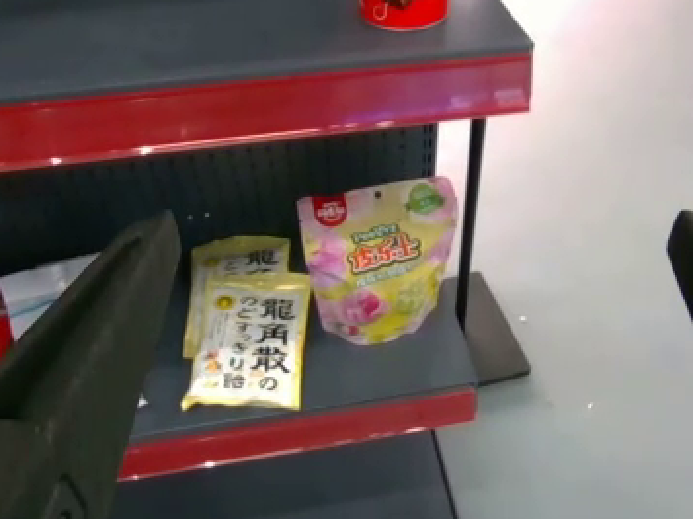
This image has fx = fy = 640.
How far from the camera would you say point (592, 209) is? Answer: around 182.8 cm
Need to know the nearer one: point (572, 512) or point (149, 65). Answer: point (149, 65)
distance from point (237, 246) to point (205, 436)? Answer: around 27.2 cm
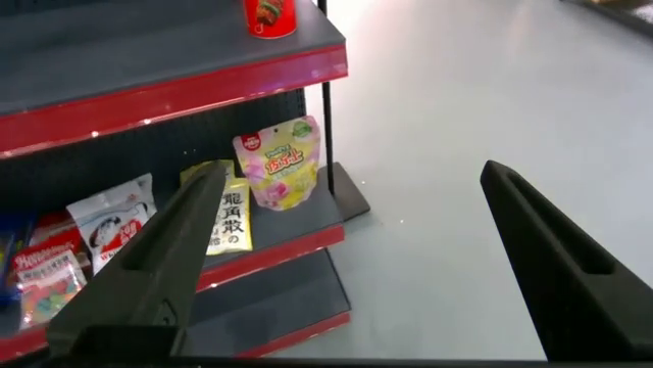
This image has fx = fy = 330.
How far from the camera would you say point (216, 307) is? Answer: around 106.2 cm
Need to know the nearer one: point (526, 352) or point (595, 55). Answer: point (526, 352)
distance from point (216, 307) to point (500, 38)? Answer: around 252.4 cm
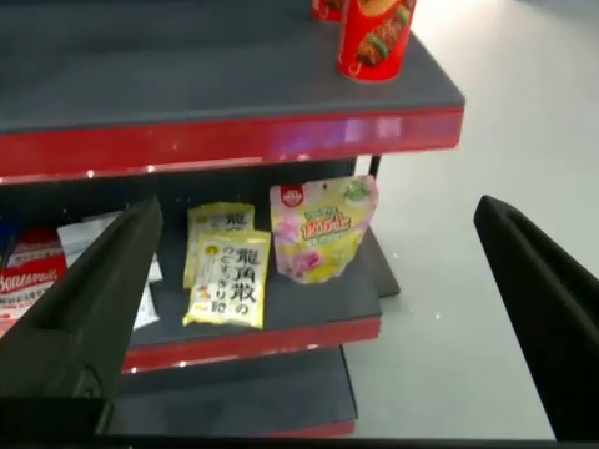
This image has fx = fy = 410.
How far from the camera would you say point (296, 173) is? Answer: around 85.0 cm
Need to know the nearer one: point (428, 415) or point (146, 405). Answer: point (146, 405)
distance from point (383, 278) to point (414, 192)? Answer: around 52.6 cm
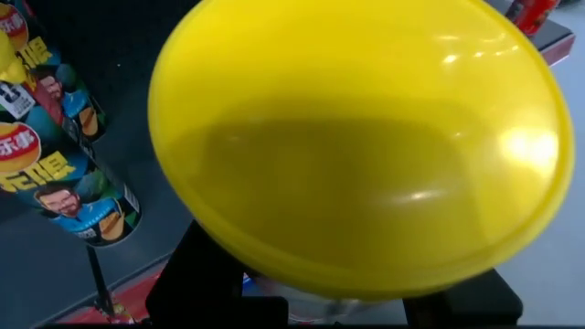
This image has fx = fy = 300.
How far from the camera would you say point (6, 305) is? Answer: around 27.8 cm
Need to know the nearer one: point (161, 26) or point (22, 160). Answer: point (22, 160)
distance from point (6, 305) to point (142, 162)? Answer: around 18.6 cm
